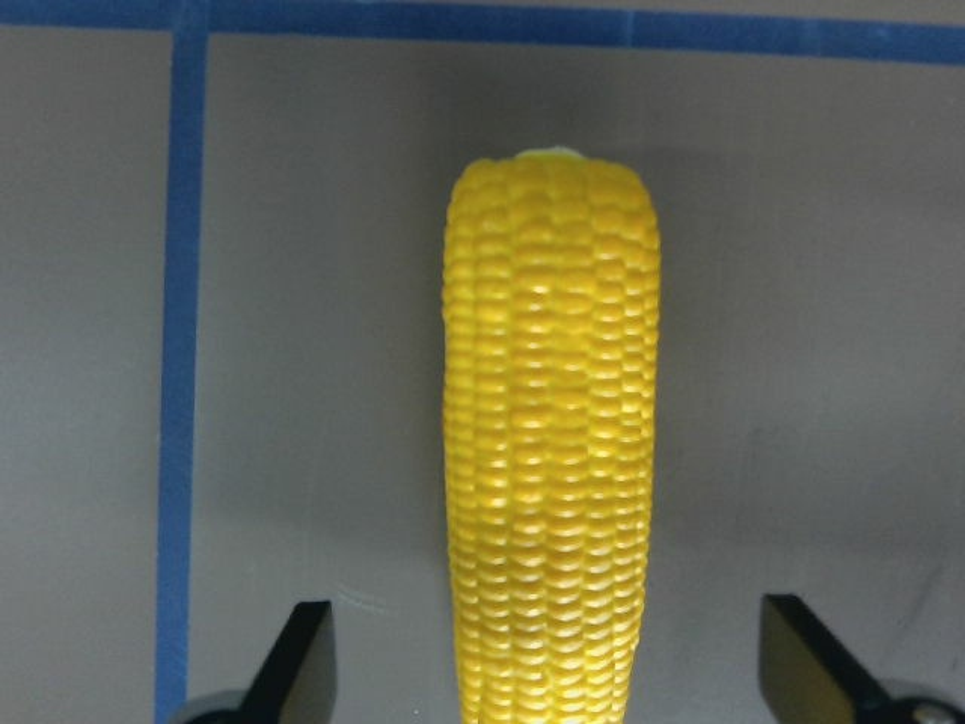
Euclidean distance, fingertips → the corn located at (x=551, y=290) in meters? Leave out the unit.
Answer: 0.075
